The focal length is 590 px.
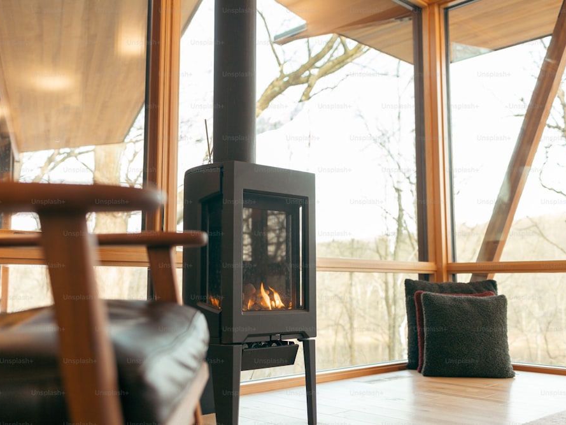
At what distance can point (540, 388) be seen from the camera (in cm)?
314

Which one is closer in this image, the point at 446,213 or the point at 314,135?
the point at 314,135

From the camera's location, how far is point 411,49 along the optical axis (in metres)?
4.52

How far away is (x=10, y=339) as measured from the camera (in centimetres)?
78

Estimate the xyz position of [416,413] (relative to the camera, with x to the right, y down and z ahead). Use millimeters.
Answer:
(570, 856, 2510)

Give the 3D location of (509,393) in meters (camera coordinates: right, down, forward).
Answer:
(1.14, 0.91, 2.98)

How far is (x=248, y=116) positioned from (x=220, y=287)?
2.34 ft

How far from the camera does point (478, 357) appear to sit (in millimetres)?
3457

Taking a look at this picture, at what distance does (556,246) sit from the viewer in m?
3.86

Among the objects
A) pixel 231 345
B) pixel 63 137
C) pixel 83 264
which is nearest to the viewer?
pixel 83 264

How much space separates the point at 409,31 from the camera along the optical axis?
4548 mm

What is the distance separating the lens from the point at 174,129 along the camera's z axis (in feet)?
9.68

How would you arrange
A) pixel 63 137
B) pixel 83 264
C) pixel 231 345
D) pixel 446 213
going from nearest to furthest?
pixel 83 264
pixel 231 345
pixel 63 137
pixel 446 213

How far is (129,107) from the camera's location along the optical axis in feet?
9.44

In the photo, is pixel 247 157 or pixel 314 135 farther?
pixel 314 135

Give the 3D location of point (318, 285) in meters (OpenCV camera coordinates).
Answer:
(0.22, 0.46, 3.68)

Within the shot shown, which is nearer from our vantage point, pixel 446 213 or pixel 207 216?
pixel 207 216

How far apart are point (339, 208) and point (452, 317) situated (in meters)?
0.96

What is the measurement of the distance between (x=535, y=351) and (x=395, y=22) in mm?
2560

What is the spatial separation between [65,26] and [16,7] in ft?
0.73

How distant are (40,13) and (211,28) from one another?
0.94 m

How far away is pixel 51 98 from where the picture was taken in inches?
103

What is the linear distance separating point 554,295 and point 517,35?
6.07 feet
